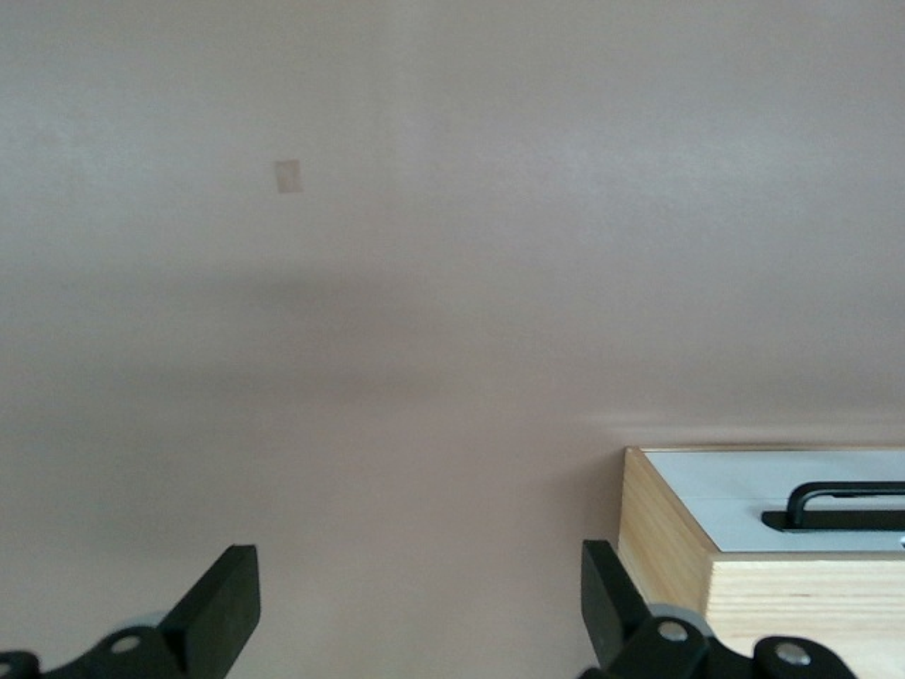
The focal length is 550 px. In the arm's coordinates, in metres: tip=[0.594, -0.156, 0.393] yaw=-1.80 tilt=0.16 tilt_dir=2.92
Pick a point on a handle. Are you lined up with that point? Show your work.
Handle: pixel (793, 519)
Spot straight below the gripper: (445, 309)
Gap right in the image ≈ 0.272 m
Gap up in the image ≈ -0.140 m
Image right, in the arm's axes = (cos(yaw), sin(yaw)) = (cos(-1.80), sin(-1.80)) = (-0.227, -0.974)
Image up, in the arm's axes = (-sin(yaw), cos(yaw)) = (0.974, -0.227)
Move = gap right × image right + gap up × image up = 0.272 × (-0.227, -0.974) + (-0.140) × (0.974, -0.227) = (-0.198, -0.233) m
Goal = tip + move = (0.594, -0.156) + (-0.198, -0.233) = (0.396, -0.389) m
Distance to move = √((-0.198)² + (-0.233)²) = 0.306 m
Lined up (within 0.02 m)? 0.306 ≥ 0.02, so no
